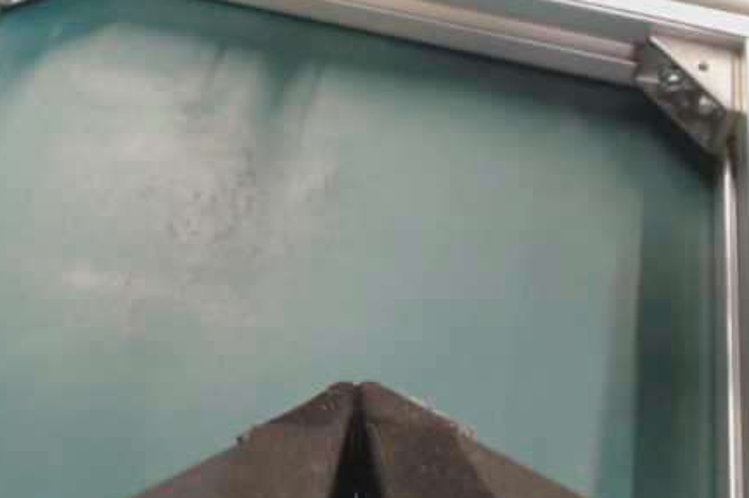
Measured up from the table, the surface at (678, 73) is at 17 millimeters.
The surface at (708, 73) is 22 millimeters above the table.
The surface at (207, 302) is 0 millimeters above the table.
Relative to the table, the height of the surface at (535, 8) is 19 millimeters.
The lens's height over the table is 241 millimeters.
